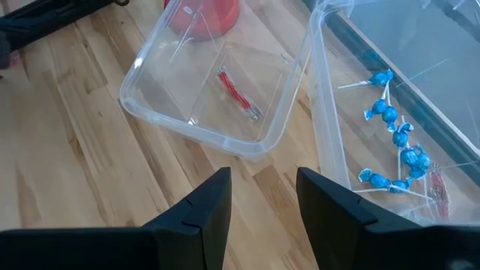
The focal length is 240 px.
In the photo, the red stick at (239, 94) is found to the left of the gripper.
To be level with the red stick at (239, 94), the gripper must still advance 13 inches.
